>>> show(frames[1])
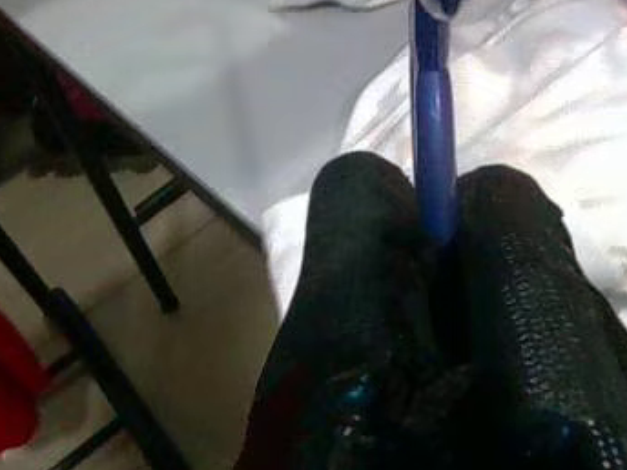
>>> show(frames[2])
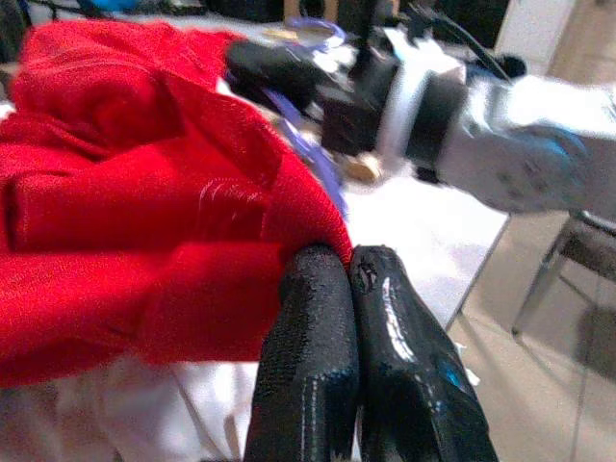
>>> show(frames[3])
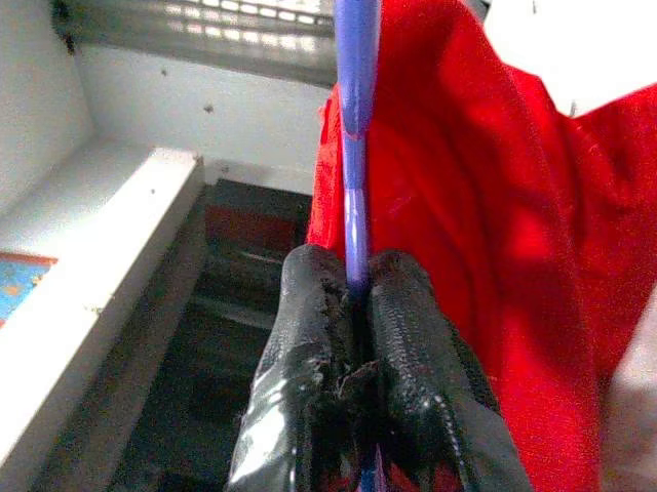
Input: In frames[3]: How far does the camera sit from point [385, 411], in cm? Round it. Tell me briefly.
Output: Point [385, 411] sits 6 centimetres from the camera.
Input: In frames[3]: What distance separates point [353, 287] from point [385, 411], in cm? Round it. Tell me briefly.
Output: The estimated distance from point [385, 411] to point [353, 287] is 3 centimetres.
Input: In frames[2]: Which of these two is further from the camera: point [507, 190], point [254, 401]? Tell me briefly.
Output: Out of point [507, 190] and point [254, 401], the one further from the camera is point [507, 190].
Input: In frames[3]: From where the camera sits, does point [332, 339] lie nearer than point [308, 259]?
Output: Yes.
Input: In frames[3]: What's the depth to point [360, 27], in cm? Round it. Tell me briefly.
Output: In camera coordinates, point [360, 27] has a depth of 7 centimetres.
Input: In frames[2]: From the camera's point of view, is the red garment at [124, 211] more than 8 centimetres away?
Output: Yes.
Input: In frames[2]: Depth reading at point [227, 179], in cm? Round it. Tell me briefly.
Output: The z-distance from the camera to point [227, 179] is 12 centimetres.
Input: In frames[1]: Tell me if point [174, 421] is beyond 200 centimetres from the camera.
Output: No.
